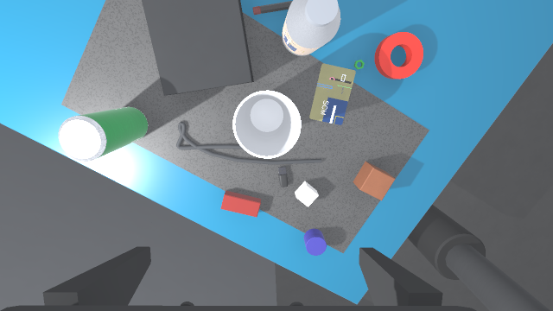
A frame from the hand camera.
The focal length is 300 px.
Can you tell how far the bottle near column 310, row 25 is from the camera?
It's 0.307 m away.
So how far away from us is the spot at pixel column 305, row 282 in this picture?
The spot at pixel column 305, row 282 sits about 1.260 m away.
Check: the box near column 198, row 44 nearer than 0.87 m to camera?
Yes
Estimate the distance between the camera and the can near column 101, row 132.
It's about 0.342 m away.
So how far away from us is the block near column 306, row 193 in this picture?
About 0.480 m.
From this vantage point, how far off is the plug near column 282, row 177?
About 0.489 m from the camera.
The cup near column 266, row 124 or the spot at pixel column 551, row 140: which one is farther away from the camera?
That would be the spot at pixel column 551, row 140.
